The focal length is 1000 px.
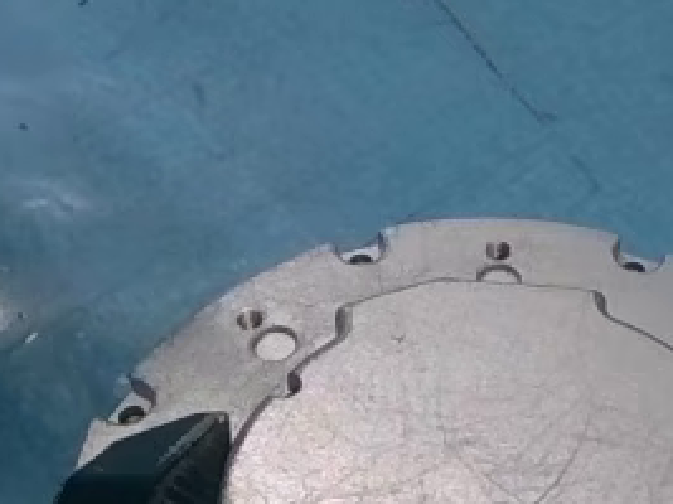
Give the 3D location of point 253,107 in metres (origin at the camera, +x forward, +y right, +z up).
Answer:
(0.201, -0.016, 0.028)

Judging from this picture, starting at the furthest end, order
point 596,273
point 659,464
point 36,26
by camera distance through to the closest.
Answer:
point 36,26 → point 596,273 → point 659,464

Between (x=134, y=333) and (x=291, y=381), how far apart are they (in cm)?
6.3

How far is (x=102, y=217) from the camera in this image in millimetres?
181

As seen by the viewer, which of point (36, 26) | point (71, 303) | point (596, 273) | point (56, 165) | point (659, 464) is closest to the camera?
point (659, 464)

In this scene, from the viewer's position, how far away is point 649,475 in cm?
9.5

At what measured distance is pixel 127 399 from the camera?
0.109 m

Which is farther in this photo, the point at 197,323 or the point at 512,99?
the point at 512,99

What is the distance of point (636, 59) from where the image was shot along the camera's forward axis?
0.691 feet

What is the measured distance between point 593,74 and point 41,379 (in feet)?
0.411

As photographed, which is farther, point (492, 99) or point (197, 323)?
point (492, 99)

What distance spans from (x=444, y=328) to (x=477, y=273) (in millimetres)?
12

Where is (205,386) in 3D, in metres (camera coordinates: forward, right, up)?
(0.108, -0.014, -0.015)

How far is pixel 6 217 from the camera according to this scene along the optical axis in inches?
7.16

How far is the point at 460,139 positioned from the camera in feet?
0.639

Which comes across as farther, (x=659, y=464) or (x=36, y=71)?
(x=36, y=71)

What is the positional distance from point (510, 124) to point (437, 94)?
0.054 ft

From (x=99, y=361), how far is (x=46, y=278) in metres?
0.021

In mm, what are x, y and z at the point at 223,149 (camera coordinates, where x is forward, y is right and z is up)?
(193, -21, 19)

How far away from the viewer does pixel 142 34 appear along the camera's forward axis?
0.710 feet

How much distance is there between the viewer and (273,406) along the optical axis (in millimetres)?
104

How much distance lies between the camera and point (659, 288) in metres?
0.116

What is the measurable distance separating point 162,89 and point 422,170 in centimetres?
5.6
